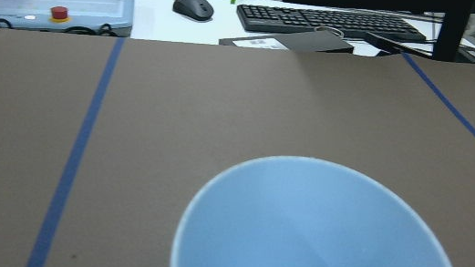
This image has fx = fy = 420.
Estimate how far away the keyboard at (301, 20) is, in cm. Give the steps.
Physical span ≈ 43.1 cm
Endpoints: (239, 17), (415, 28)
Span in pixels = √((415 − 239)² + (28 − 17)²) = 176 px
Depth = focal length × physical span / span in pixels = 420 × 43.1 / 176 = 102.9 cm
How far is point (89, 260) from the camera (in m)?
0.256
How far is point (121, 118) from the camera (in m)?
0.391
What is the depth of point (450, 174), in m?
0.381
